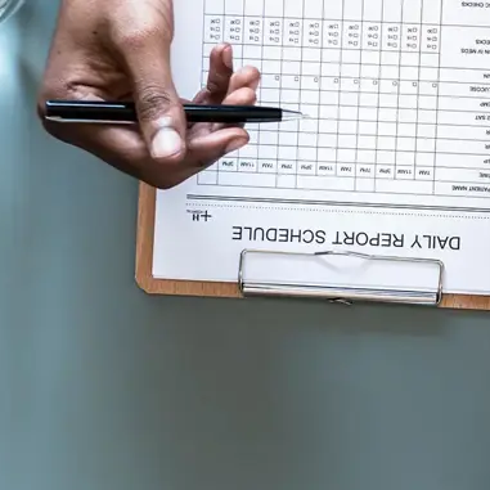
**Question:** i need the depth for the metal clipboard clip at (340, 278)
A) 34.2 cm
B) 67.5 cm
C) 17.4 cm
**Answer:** B

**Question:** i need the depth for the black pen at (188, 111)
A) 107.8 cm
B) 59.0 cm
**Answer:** B

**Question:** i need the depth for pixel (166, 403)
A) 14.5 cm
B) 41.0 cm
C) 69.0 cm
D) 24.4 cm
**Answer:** C

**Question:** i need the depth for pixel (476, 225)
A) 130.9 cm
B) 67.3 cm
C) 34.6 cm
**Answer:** B

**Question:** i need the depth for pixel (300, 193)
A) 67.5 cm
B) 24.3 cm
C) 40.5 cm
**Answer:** A

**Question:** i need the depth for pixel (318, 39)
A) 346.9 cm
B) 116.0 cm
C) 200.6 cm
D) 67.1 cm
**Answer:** D

